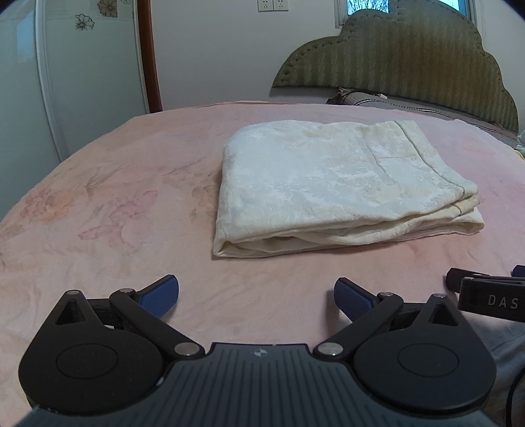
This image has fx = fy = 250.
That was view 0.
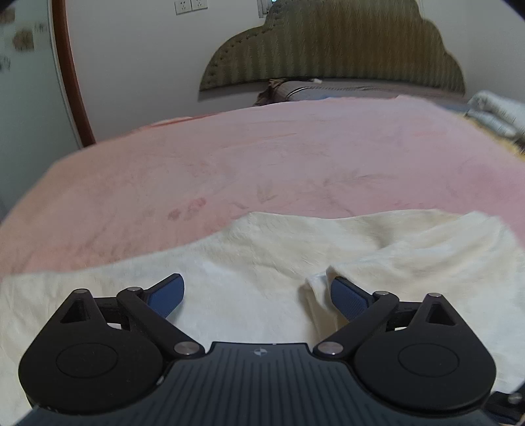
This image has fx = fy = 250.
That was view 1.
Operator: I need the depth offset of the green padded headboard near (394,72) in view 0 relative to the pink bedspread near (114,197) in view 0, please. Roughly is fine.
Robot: It's 81 centimeters deeper.
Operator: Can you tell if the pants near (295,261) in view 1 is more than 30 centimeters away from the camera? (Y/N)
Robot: N
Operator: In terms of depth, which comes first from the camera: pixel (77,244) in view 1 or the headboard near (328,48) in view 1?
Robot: Pixel (77,244) in view 1 is closest.
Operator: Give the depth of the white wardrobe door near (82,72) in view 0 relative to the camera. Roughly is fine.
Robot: 68 centimeters, roughly.
